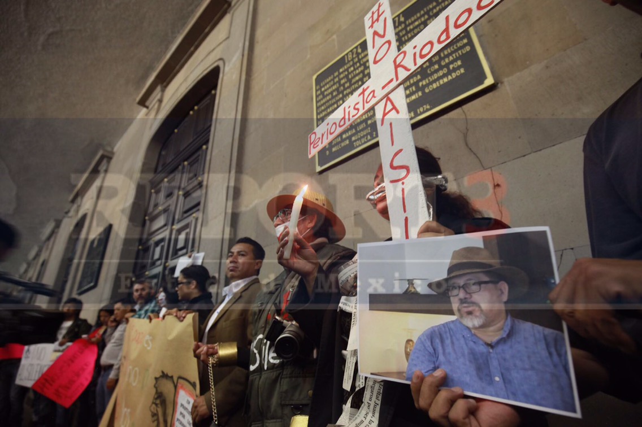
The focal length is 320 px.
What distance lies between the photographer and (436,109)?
6.24ft

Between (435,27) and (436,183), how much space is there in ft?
1.50

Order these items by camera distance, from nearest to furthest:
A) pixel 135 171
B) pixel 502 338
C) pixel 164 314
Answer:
1. pixel 502 338
2. pixel 164 314
3. pixel 135 171

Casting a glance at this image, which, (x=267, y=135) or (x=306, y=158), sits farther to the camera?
(x=267, y=135)

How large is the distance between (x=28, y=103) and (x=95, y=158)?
269 centimetres

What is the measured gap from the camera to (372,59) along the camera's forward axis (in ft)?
3.57

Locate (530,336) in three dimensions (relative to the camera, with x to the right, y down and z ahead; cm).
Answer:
(31, 18, 47)

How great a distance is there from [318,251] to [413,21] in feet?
6.16

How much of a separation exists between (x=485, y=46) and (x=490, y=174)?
2.66 ft

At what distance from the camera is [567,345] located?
0.44 m

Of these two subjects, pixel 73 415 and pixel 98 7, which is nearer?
pixel 73 415

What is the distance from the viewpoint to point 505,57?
1732mm

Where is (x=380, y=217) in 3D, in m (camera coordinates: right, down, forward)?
(0.37, 0.03, 1.99)

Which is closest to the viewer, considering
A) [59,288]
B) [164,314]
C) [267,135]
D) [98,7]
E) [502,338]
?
[502,338]

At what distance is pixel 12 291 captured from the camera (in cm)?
198

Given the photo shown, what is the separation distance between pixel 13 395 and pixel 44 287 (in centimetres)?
248

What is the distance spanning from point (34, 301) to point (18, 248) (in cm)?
1087

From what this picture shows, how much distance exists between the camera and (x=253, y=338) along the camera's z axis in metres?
1.49

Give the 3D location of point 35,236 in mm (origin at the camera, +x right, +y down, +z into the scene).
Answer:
(-12215, 1003, 13703)

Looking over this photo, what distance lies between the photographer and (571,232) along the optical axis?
4.17 ft

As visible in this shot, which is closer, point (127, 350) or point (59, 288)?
point (127, 350)

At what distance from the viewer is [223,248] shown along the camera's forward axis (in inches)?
121

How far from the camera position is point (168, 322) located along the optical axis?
1.66 metres
